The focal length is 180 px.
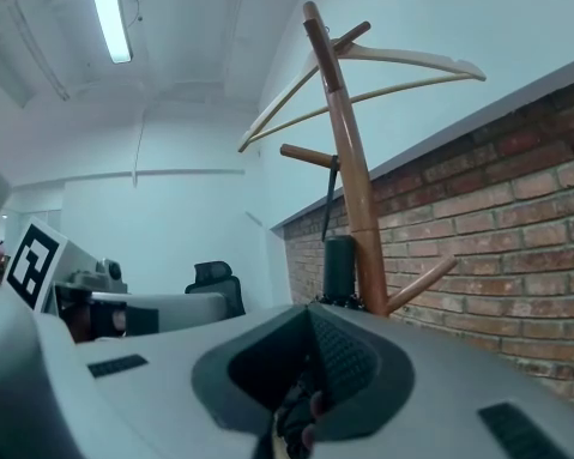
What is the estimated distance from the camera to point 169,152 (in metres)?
1.778

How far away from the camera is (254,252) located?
76.03 inches

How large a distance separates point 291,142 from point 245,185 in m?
1.023

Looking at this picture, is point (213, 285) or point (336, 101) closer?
point (336, 101)

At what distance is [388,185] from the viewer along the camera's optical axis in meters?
0.615

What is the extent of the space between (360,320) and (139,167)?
2410mm

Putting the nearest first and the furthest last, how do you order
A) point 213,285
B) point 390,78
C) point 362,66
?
1. point 390,78
2. point 362,66
3. point 213,285

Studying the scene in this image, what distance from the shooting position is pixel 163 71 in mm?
1453

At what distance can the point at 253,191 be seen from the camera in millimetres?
2024

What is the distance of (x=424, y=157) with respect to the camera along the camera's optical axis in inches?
17.89

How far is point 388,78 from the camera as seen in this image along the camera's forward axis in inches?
14.86

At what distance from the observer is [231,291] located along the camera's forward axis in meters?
1.551

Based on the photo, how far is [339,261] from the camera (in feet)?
0.566

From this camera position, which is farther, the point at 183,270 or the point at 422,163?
the point at 183,270

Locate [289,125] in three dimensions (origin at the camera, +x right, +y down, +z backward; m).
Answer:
(0.002, -0.182, -0.286)

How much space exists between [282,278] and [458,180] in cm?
173.7

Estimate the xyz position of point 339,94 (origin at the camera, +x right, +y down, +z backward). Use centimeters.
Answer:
(6.5, -17.5, -19.0)

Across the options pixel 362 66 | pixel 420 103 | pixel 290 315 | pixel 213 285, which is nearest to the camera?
pixel 290 315

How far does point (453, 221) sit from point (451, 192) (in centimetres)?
8.5

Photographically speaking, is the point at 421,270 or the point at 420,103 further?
the point at 421,270

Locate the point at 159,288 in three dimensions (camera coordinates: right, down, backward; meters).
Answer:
(-1.256, 0.591, -1.591)

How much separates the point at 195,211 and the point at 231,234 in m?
0.448

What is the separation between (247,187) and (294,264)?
1004 millimetres
